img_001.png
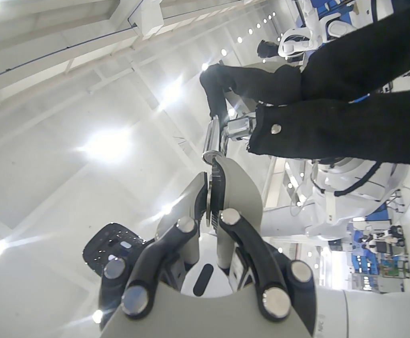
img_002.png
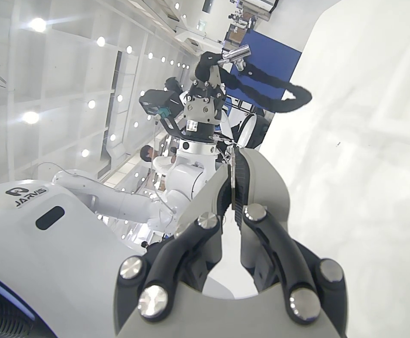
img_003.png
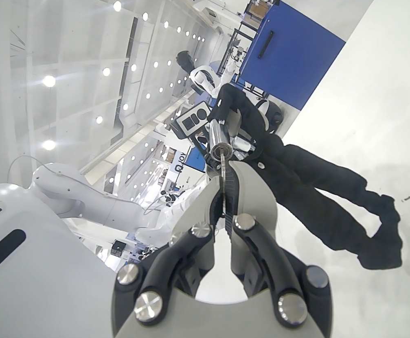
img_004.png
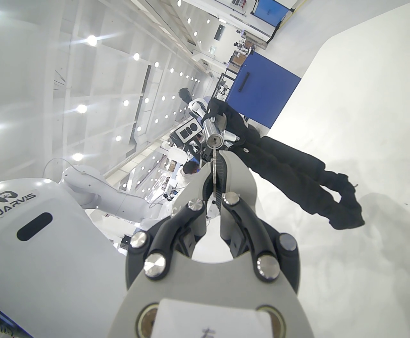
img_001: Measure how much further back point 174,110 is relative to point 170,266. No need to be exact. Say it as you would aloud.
Four hundred thirteen centimetres.

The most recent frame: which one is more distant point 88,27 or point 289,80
Point 88,27.

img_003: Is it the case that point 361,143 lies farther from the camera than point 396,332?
Yes.

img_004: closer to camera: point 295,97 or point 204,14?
Point 295,97.

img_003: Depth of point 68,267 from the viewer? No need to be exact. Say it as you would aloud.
Thirty-four centimetres.

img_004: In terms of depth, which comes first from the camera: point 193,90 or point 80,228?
Point 80,228.

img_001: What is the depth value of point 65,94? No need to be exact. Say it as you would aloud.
Three hundred eight centimetres.

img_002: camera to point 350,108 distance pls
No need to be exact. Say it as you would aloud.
Thirty-eight centimetres.

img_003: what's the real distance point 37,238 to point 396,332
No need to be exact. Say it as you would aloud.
Fifty-two centimetres.

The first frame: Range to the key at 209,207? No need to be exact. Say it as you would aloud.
Eleven centimetres.

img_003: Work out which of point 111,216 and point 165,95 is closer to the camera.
Point 111,216.

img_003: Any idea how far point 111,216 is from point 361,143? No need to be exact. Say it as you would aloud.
Sixty centimetres.

